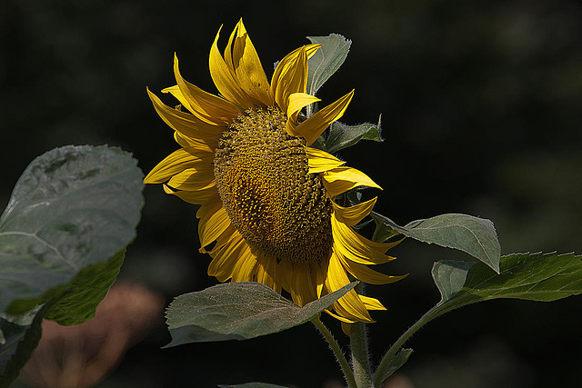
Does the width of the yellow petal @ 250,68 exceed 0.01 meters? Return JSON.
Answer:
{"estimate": true}
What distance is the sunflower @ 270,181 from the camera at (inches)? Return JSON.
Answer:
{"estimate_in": 32.8}
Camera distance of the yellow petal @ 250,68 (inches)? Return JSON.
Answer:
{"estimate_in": 32.4}
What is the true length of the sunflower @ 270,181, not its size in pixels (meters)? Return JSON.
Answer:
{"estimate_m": 0.257}
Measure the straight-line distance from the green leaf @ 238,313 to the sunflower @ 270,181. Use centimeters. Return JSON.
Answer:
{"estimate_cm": 17.1}
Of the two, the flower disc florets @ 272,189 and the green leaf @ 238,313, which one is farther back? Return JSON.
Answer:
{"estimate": "flower disc florets"}
